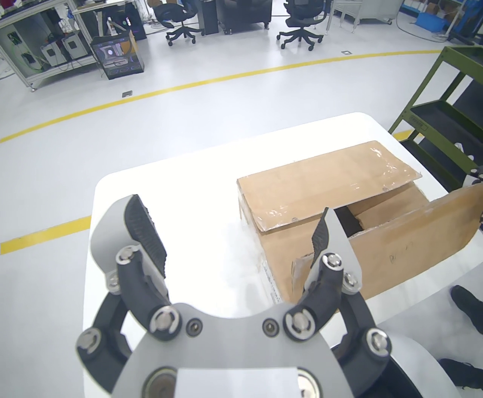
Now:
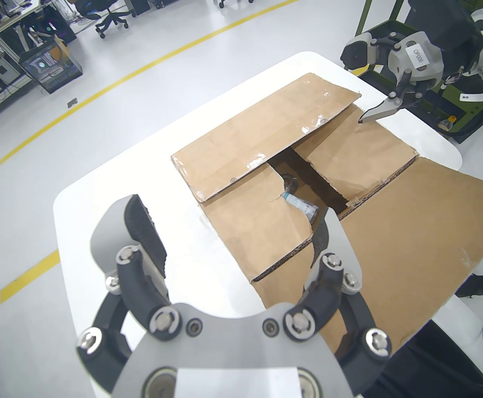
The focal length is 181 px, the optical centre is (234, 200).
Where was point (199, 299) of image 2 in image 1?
hidden
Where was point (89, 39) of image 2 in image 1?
[157, 43]
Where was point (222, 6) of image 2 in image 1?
[283, 48]
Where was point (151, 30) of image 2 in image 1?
[215, 51]
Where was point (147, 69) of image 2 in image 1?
[202, 84]
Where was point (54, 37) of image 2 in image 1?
[128, 32]
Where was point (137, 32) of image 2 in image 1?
[202, 49]
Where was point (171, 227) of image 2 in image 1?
[205, 240]
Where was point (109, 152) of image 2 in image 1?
[147, 147]
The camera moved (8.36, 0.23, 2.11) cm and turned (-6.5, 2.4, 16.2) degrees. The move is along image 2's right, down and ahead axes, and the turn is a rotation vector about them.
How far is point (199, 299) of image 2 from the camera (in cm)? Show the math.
In image 1: hidden, so can't triangulate
Estimated depth ≈ 36.1 cm
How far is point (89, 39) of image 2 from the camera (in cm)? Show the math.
In image 1: (157, 43)
Lens distortion: too large to triangulate
Estimated depth ≈ 239.7 cm
